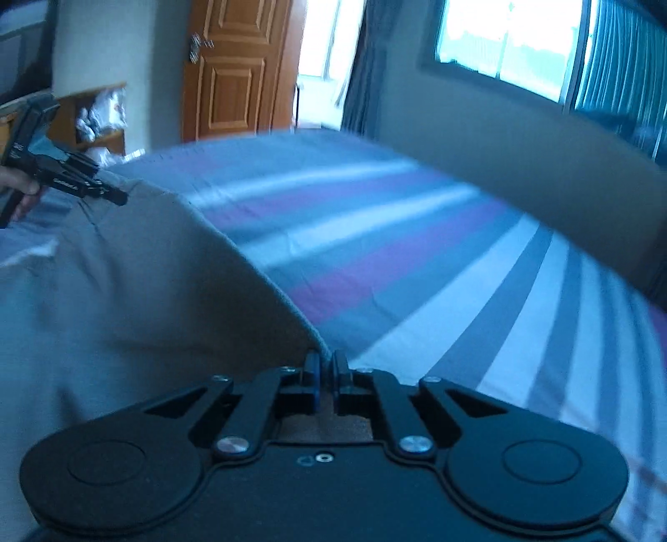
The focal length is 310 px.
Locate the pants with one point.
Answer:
(137, 283)

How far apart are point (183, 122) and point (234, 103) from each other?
0.406 m

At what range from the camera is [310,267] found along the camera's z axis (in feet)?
1.190

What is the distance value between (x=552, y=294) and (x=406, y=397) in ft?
1.586

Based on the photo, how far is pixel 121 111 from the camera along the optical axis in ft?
4.316

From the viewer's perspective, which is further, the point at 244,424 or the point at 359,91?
the point at 359,91

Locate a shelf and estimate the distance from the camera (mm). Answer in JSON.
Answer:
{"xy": [100, 121], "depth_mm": 1190}

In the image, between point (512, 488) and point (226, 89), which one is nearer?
point (512, 488)

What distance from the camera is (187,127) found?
178.9cm

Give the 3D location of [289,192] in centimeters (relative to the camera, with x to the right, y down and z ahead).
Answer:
(-6.7, -15.6, 52.4)

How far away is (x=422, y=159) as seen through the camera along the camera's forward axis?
1.565 meters

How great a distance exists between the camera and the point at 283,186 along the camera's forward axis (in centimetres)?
54.0

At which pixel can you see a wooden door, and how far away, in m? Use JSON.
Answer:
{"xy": [237, 66], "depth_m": 1.723}

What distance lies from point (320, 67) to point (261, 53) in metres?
0.862

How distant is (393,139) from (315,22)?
1.627 meters

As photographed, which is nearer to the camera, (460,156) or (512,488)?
(512,488)

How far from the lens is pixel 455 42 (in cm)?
130.1

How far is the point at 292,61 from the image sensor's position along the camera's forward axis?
78.66 inches

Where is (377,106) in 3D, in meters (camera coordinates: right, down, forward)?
(0.296, -1.036, 1.607)

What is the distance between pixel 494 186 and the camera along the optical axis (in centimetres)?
137.0
